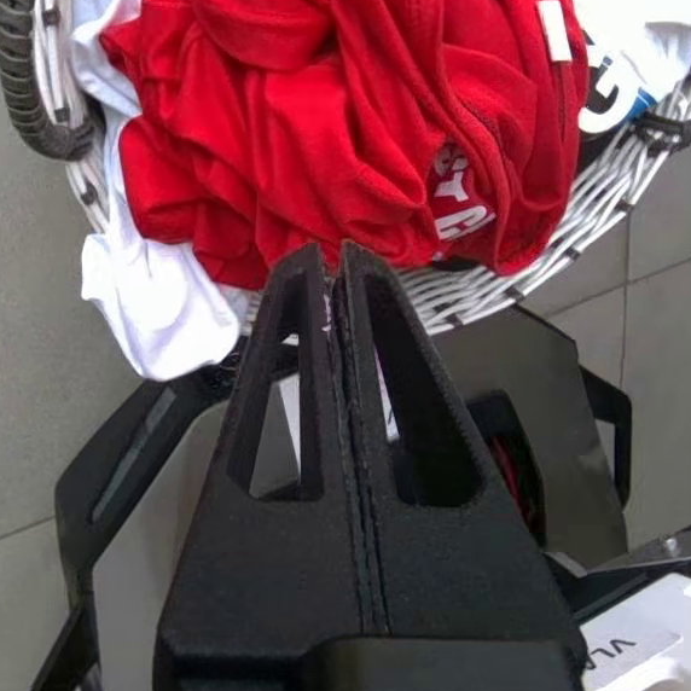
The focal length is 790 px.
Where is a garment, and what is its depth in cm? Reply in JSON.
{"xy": [358, 93], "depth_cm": 28.6}
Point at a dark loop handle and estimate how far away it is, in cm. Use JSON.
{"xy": [62, 141], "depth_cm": 32.8}
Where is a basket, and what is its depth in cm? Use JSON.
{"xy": [454, 295], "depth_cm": 41.4}
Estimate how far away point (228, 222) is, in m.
0.336
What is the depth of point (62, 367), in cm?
79.5
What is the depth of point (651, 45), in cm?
39.6
